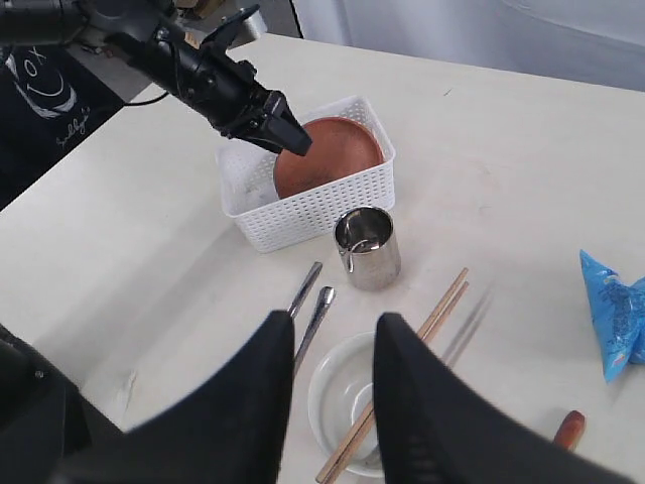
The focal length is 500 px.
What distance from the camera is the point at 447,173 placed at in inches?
26.12

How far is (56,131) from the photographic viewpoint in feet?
3.920

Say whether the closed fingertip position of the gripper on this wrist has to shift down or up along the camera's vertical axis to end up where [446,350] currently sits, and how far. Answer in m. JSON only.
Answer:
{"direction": "down", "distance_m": 0.097}

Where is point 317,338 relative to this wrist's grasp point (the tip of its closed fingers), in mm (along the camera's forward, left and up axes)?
(433, 6, -96)

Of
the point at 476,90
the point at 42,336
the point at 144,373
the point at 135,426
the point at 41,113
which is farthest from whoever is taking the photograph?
the point at 41,113

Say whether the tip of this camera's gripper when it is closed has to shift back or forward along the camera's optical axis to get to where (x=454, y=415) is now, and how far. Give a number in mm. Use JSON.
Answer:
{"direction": "back", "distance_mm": 47}

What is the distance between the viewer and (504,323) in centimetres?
51.3

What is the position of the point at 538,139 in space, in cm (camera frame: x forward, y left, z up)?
(66.1, -28.7, 10.9)

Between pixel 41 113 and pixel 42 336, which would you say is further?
pixel 41 113

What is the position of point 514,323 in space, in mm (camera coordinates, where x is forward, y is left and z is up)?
(510, -197, -103)

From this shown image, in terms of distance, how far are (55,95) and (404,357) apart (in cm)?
132.3

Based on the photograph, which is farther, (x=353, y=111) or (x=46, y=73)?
(x=46, y=73)

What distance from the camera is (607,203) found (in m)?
0.573

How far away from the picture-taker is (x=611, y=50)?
0.914 metres

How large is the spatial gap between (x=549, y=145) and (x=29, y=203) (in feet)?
2.688

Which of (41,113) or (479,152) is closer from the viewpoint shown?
(479,152)

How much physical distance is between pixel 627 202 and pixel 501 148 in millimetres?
164

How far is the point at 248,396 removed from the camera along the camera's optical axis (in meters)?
0.077

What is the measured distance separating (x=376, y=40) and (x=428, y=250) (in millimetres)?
775

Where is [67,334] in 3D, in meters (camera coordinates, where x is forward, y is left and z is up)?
(0.644, 0.327, -0.144)

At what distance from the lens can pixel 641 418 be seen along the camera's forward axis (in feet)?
1.404

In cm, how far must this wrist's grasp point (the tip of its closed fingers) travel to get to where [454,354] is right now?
41.8

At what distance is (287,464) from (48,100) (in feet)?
3.479

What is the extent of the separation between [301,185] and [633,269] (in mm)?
392

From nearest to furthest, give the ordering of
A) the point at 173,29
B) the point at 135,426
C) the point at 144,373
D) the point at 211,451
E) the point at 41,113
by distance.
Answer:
the point at 211,451 → the point at 173,29 → the point at 135,426 → the point at 144,373 → the point at 41,113

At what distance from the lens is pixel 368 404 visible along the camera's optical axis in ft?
1.464

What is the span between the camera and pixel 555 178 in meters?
0.613
